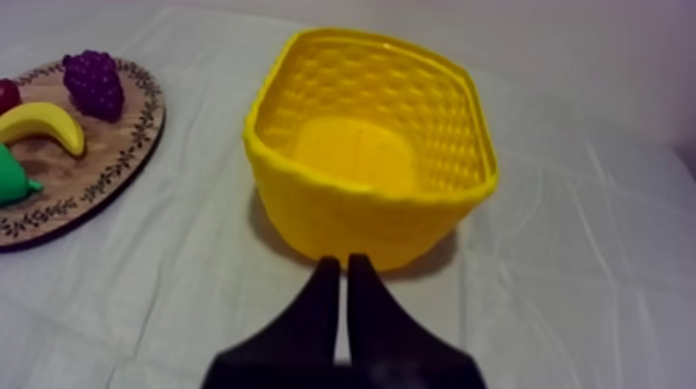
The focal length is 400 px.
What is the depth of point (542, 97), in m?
0.61
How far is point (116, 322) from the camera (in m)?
0.24
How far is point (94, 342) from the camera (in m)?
0.23
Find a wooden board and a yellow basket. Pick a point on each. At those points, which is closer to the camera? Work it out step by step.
Wooden board: at (85, 181), depth ~ 30.8 cm
Yellow basket: at (371, 154), depth ~ 41.7 cm
Comparison: 30.8 < 41.7
Answer: wooden board
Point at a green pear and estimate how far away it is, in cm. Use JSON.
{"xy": [18, 185], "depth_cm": 27.0}
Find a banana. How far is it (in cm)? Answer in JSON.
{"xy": [34, 118], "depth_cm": 31.2}
